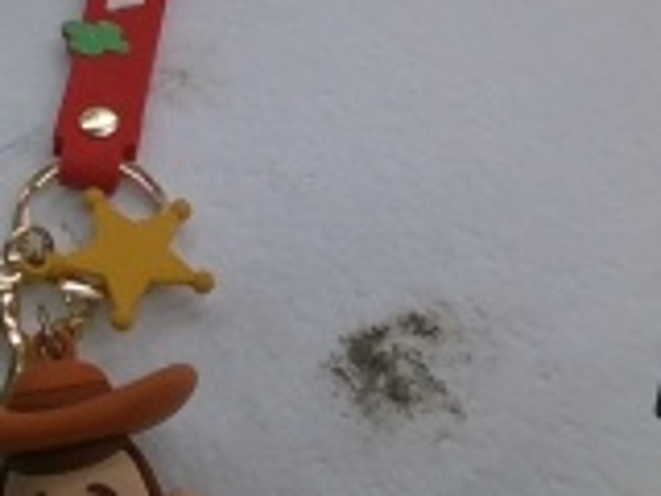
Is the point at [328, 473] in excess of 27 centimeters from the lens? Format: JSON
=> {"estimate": false}
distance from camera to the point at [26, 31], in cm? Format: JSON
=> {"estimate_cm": 18.8}
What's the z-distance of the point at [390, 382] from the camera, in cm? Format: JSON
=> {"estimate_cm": 16.5}
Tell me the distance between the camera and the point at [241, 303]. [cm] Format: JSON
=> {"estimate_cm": 16.7}
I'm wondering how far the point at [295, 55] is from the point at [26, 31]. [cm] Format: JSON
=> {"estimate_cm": 6.0}
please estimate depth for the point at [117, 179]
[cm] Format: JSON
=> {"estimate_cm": 17.1}
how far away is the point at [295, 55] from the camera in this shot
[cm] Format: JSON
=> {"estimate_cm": 19.5}
